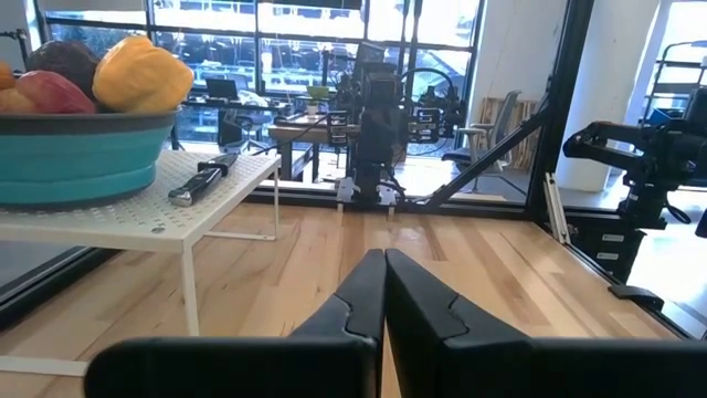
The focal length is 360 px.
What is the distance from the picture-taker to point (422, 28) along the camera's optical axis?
12.744 ft

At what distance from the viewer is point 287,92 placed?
397.9 cm

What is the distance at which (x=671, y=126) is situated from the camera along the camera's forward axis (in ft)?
2.28

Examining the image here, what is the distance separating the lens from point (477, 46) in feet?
12.53

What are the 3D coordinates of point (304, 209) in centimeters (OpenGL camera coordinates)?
(-10.7, -1.4, -74.9)

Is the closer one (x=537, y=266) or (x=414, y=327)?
(x=414, y=327)

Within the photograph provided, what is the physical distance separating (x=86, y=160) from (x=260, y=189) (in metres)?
0.53

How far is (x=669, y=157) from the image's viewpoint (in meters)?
0.71

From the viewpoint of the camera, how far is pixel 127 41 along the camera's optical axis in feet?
1.02

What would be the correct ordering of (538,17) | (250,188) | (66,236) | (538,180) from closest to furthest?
(66,236)
(250,188)
(538,180)
(538,17)

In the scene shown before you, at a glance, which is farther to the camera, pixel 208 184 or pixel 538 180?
pixel 538 180

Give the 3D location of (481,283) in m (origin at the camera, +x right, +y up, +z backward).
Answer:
(0.175, -0.113, -0.500)

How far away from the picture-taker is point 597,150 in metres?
0.82

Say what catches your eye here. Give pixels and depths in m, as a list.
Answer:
- knife (204, 180): 0.365 m
- bowl (66, 155): 0.260 m
- yellow fruit (141, 75): 0.311 m

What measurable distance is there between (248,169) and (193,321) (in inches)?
9.14

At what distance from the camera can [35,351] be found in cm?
32.9

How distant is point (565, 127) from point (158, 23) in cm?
456.2

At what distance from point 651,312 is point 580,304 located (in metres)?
0.09
